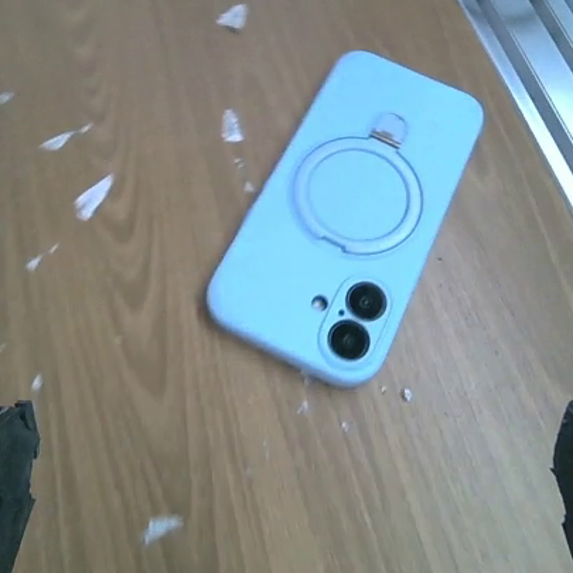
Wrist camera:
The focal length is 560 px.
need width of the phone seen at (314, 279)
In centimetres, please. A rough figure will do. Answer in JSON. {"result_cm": 7}
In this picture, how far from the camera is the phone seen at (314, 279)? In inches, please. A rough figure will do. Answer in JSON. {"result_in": 9}
